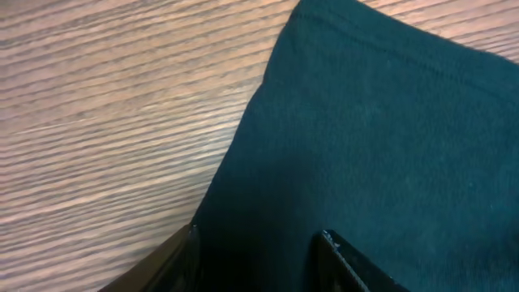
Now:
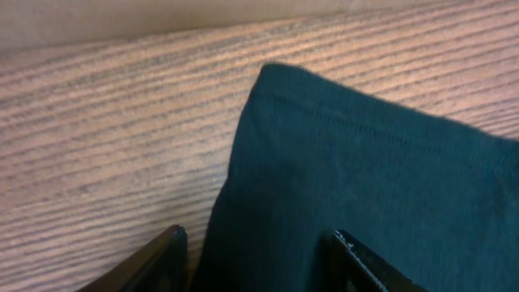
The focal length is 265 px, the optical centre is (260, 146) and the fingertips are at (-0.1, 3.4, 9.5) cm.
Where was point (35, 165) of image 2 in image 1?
[36, 95]
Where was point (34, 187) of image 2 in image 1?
[37, 114]
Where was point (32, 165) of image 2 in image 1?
[34, 95]
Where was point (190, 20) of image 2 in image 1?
out of view
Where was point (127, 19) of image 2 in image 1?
out of view
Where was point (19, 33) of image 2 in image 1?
out of view
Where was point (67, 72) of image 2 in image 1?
[62, 16]
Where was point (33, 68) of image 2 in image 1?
[31, 13]
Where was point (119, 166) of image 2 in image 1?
[111, 95]
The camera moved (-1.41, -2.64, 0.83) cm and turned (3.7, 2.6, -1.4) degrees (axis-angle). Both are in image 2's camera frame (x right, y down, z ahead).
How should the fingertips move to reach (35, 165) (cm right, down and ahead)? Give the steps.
Same point in image 1: (36, 95)
Lens distortion: small
Corrected for the turn = (36, 95) rotated by (-3.7, -2.6, 1.4) degrees = (18, 105)
Shift in y = 105 − 165 = -60 px
Pixels from centre = 105 − 146 = -41 px
Depth = (focal length × move down − pixels from centre × move ahead) ÷ shift = (265 × (-2.64) − (-41) × 0.83) ÷ (-60) = (-699.6 − (-34.03)) ÷ (-60) = -665.57 ÷ (-60) = 11.1 cm
Right of the camera ≈ -9.6 cm
Down from the camera ≈ 0.8 cm
From the fingertips = (right, down, depth) − fingertips = (-9.6, 0.8, 11.1) − (-0.1, 3.4, 9.5) = (-9.5, -2.6, 1.6) cm
Between the fingers? no
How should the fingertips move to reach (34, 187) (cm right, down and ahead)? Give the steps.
Same point in image 1: (37, 114)
Lens distortion: small
Corrected for the turn = (37, 114) rotated by (-3.7, -2.6, 1.4) degrees = (18, 125)
Shift in y = 125 − 187 = -62 px
Pixels from centre = 125 − 146 = -21 px
Depth = (focal length × move down − pixels from centre × move ahead) ÷ shift = (265 × (-2.64) − (-21) × 0.83) ÷ (-62) = (-699.6 − (-17.43)) ÷ (-62) = -682.17 ÷ (-62) = 11.0 cm
Right of the camera ≈ -9.6 cm
Down from the camera ≈ 1.7 cm
From the fingertips = (right, down, depth) − fingertips = (-9.6, 1.7, 11.0) − (-0.1, 3.4, 9.5) = (-9.5, -1.7, 1.5) cm
Between the fingers? no
